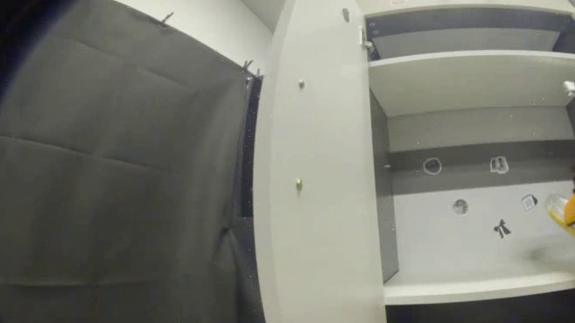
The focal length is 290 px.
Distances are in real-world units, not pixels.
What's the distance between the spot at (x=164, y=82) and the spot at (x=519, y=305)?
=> Somewhere around 153.7cm.
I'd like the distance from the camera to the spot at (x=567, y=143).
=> That's 39.5cm.
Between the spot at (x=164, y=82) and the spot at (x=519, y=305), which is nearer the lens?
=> Closer: the spot at (x=519, y=305)
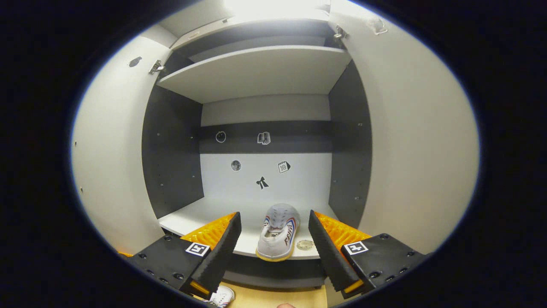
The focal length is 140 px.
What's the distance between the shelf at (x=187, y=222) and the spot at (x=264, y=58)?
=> Somewhere around 50.6cm.
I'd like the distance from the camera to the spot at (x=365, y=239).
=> That's 6.6cm.
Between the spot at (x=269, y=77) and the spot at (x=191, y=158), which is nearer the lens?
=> Closer: the spot at (x=269, y=77)
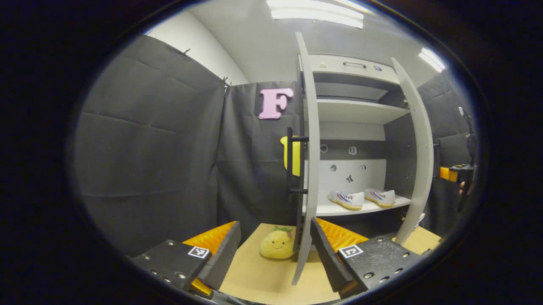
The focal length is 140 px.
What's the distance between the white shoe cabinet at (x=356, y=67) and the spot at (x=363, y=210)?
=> Somewhere around 73.7cm.
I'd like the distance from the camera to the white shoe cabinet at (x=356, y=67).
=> That's 42.4cm.
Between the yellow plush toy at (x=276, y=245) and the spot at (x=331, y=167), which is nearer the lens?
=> Closer: the yellow plush toy at (x=276, y=245)
